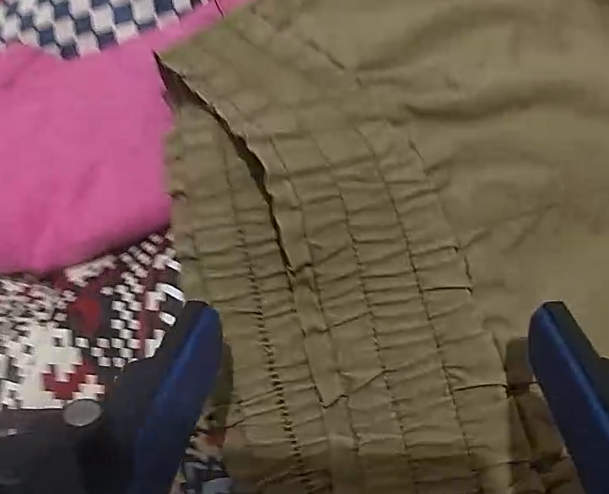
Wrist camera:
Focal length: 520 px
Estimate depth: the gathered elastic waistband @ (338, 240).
5.9 inches.
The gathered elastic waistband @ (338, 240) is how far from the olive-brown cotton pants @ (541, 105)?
3.7 inches.
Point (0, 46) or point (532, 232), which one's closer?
Point (532, 232).
